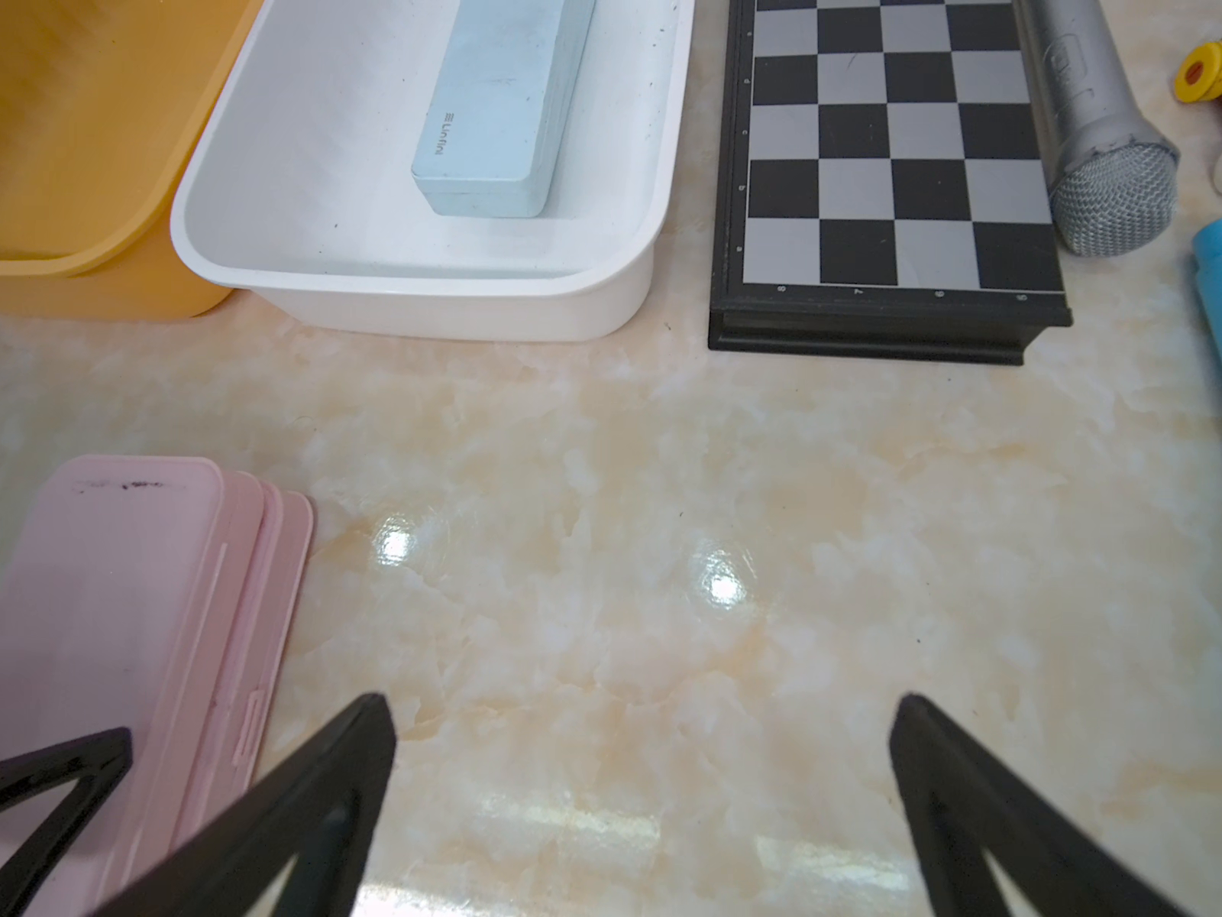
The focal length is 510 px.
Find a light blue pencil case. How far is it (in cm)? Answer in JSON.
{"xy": [484, 163], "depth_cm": 26.3}
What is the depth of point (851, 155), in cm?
26.9
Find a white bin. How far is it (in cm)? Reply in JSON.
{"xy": [305, 221], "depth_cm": 32.4}
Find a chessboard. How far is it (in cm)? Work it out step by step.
Location: (886, 243)
Endpoints: (721, 167), (1044, 184)
Span in pixels = sqrt((1044 - 721)^2 + (184 - 167)^2) = 323 px
Real span ≈ 15.9 cm
Depth = focal length * real span / span in pixels = 510 * 15.9 / 323 = 25.1 cm
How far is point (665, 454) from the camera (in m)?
0.267
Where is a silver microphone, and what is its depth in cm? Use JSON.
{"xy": [1110, 160], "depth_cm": 24.4}
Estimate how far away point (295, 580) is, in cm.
25.6
